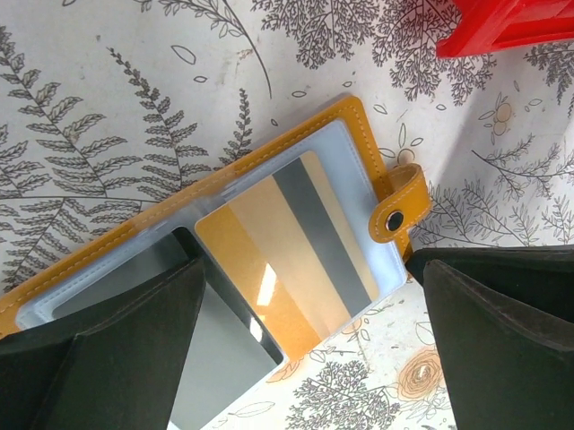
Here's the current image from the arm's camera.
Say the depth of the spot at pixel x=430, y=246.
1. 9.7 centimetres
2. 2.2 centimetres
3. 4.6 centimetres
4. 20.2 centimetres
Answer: 4
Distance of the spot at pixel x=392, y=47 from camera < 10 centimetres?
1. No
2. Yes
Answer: 1
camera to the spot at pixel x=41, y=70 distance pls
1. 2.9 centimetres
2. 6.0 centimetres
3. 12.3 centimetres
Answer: 3
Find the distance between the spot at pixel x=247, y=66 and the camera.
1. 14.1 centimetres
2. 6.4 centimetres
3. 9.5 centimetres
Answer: 1
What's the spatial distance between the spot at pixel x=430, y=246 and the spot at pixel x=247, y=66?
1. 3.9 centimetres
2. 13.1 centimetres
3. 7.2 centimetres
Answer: 2
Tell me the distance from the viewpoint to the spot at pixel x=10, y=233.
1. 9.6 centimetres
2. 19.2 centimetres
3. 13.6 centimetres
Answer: 3
